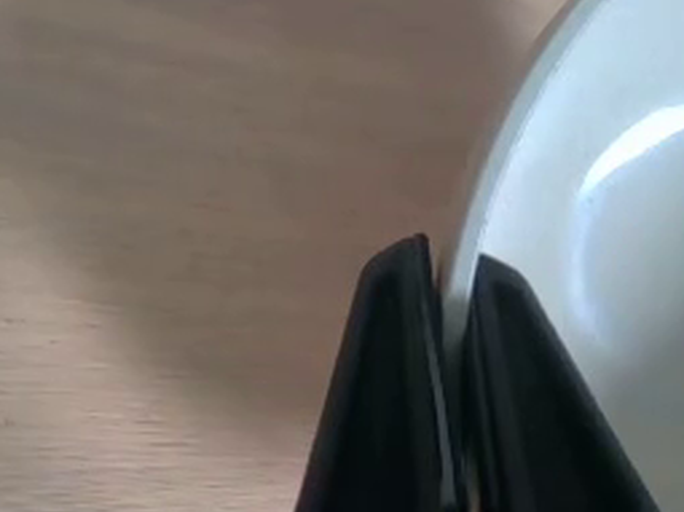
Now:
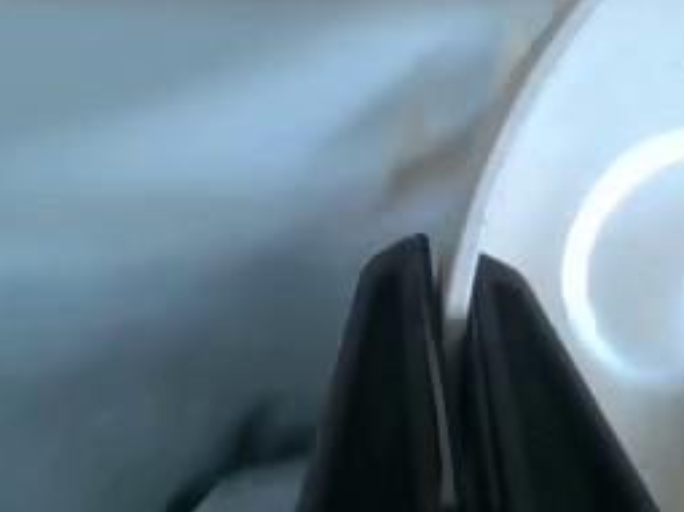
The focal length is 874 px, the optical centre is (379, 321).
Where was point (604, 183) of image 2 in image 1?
moved
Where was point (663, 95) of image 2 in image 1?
moved
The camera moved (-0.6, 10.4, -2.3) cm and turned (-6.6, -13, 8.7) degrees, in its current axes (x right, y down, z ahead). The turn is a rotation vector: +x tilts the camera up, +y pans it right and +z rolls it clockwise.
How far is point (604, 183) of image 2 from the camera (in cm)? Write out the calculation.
Same point in image 1: it moved, so can't triangulate
Depth ≈ 15.9 cm
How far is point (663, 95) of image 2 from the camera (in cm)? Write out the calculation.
Same point in image 1: it moved, so can't triangulate
Depth ≈ 15.0 cm
